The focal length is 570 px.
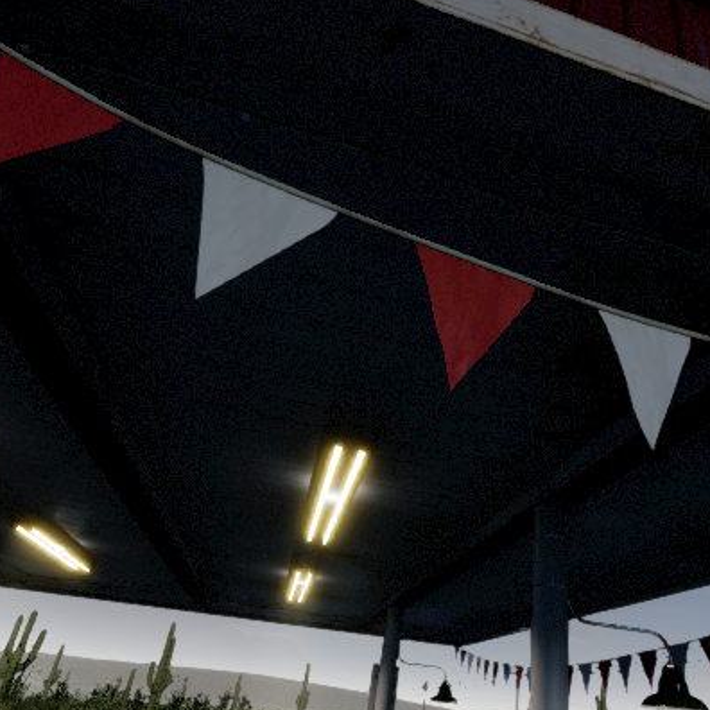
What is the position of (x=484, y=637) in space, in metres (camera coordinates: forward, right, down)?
(11.00, 2.69, 5.89)

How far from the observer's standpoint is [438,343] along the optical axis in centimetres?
319

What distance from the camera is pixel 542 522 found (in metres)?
4.33

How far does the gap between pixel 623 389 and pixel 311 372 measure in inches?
75.5

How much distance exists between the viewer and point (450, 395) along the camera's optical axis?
364cm

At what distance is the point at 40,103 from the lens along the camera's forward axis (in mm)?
1536

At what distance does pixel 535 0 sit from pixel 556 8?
0.07m

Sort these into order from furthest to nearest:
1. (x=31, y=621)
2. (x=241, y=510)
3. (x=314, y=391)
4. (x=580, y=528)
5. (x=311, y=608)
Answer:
(x=31, y=621) > (x=311, y=608) > (x=241, y=510) > (x=580, y=528) > (x=314, y=391)

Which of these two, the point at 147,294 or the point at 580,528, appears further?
the point at 580,528

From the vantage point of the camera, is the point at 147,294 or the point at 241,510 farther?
the point at 241,510

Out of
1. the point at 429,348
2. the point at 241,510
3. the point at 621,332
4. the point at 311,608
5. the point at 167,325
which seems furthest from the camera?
the point at 311,608

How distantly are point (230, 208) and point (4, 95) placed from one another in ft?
1.82

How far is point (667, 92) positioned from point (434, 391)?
232 cm

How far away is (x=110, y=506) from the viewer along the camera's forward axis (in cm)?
712

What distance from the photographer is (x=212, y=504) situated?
6.48 metres

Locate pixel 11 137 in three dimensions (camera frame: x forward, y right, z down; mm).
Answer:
(1469, -735, -459)

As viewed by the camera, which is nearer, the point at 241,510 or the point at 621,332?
the point at 621,332

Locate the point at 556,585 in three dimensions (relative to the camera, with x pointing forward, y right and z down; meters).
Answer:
(4.01, 1.54, 1.77)

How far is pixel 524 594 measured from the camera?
838 cm

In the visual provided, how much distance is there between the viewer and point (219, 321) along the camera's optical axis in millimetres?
3406

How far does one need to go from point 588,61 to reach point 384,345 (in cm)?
195

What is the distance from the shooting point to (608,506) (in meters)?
4.80

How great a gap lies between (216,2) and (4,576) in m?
13.3
